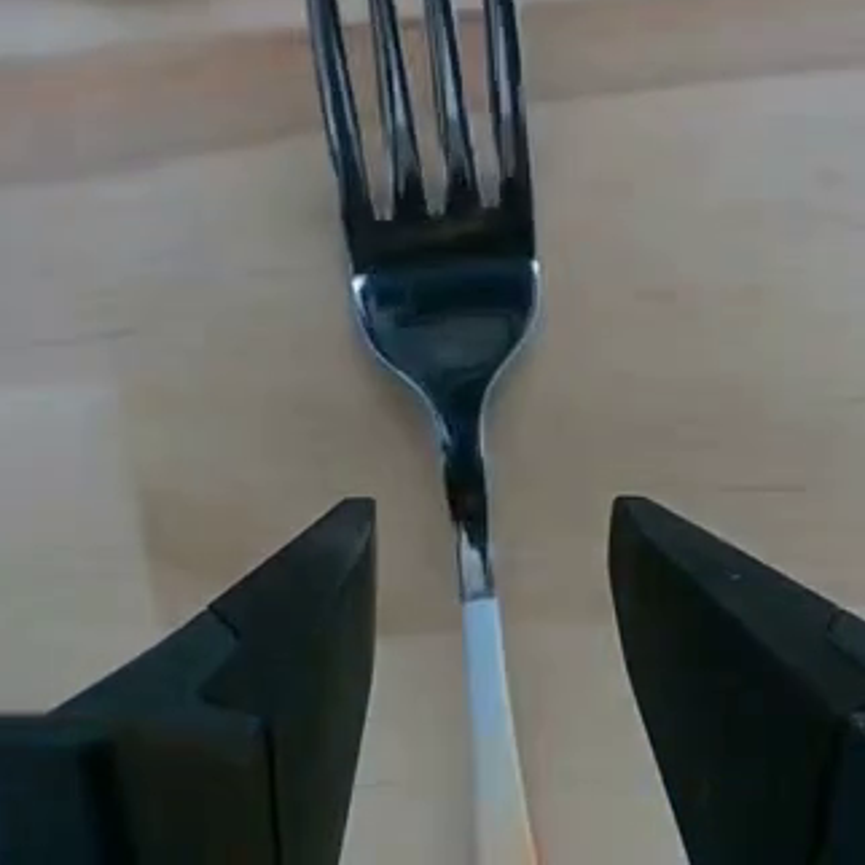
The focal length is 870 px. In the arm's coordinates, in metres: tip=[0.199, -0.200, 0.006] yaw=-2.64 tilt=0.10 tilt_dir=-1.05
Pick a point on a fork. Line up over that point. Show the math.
Fork: pixel (441, 302)
Where the gripper would land: (494, 483)
Gap right in the image ≈ -0.008 m
Gap up in the image ≈ 0.027 m
Image right, in the arm's axes = (cos(yaw), sin(yaw)) = (cos(-2.64), sin(-2.64)) = (-0.877, -0.481)
Image up, in the arm's axes = (-sin(yaw), cos(yaw)) = (0.481, -0.877)
Move = gap right * image right + gap up * image up = -0.008 * (-0.877, -0.481) + 0.027 * (0.481, -0.877) = (0.020, -0.020) m
New position = tip + move = (0.199, -0.200) + (0.020, -0.020) = (0.219, -0.220) m
Length of the move = sqrt(0.020^2 + (-0.020)^2) = 0.028 m
Lined up to begin with (within 0.02 m)? 0.028 >= 0.02, so no
